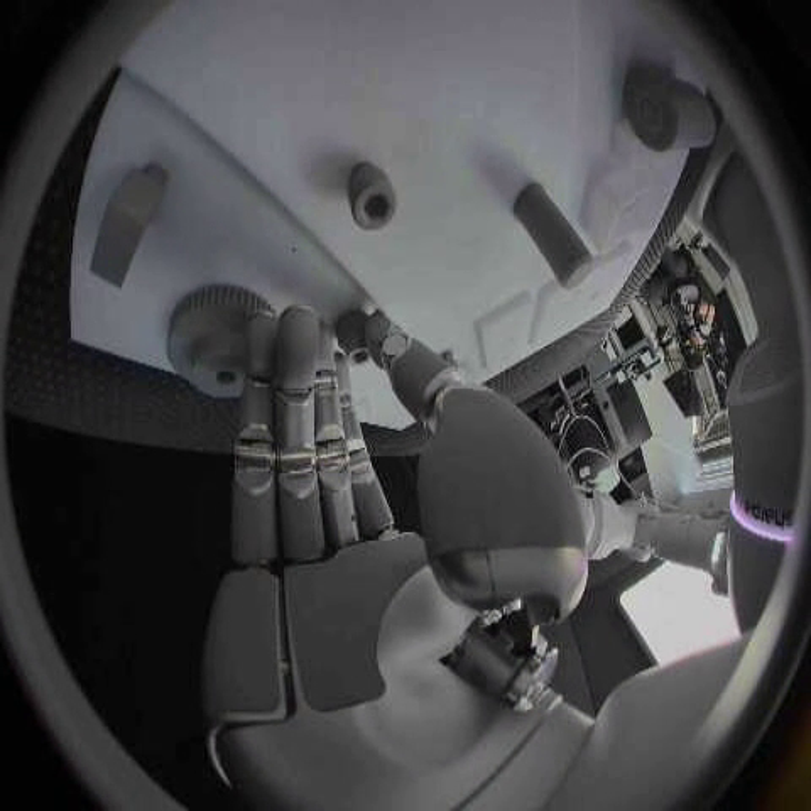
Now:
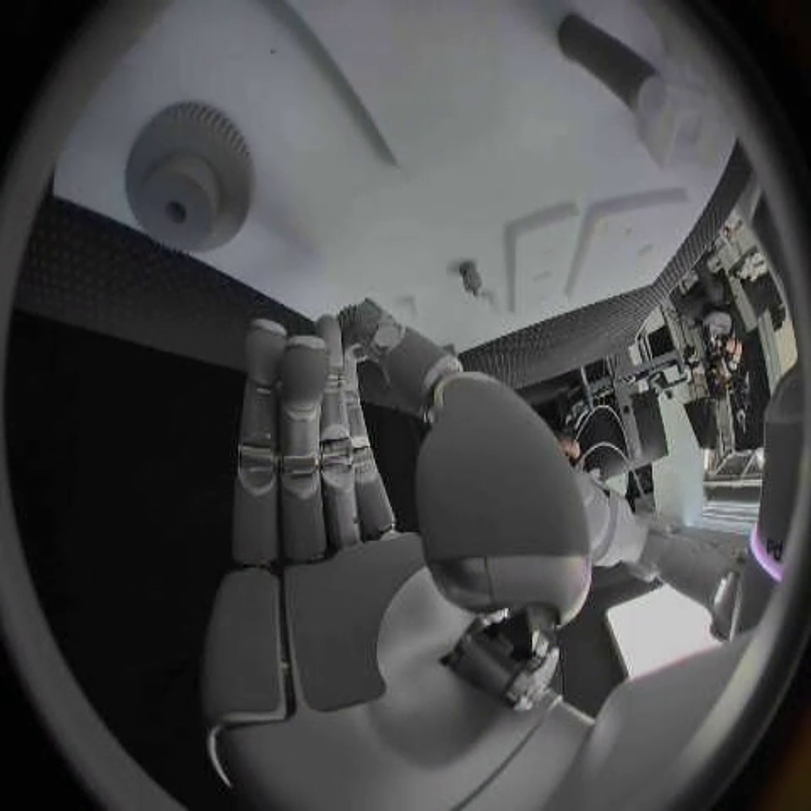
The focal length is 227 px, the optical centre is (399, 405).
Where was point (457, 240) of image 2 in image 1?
[436, 340]
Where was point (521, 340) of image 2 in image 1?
[496, 381]
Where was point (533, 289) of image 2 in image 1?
[500, 351]
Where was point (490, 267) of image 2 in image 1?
[464, 347]
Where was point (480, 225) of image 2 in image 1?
[453, 326]
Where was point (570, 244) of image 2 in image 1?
[527, 315]
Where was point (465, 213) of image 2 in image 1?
[441, 323]
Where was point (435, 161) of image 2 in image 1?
[418, 305]
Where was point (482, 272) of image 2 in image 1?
[457, 352]
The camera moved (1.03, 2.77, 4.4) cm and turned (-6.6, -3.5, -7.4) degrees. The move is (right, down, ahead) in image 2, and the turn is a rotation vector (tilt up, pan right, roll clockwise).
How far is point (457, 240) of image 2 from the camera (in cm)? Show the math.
Same point in image 1: (436, 340)
Lens distortion: too large to triangulate
Depth by eye ≈ 13.2 cm
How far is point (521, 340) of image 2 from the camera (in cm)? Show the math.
Same point in image 1: (496, 381)
Lens distortion: too large to triangulate
Depth by eye ≈ 30.8 cm
